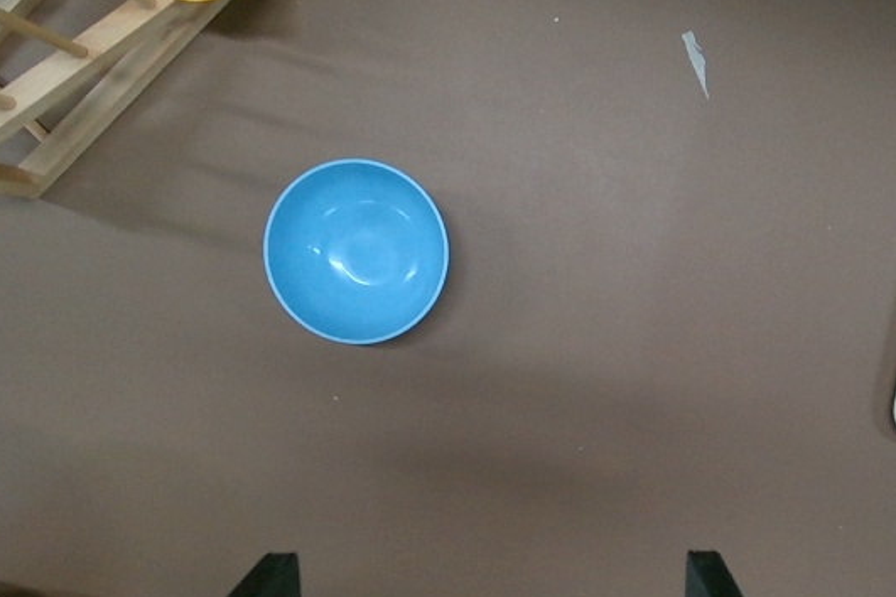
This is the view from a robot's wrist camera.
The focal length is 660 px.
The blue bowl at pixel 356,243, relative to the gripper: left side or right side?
left
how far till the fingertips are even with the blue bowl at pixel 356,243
0.359 m
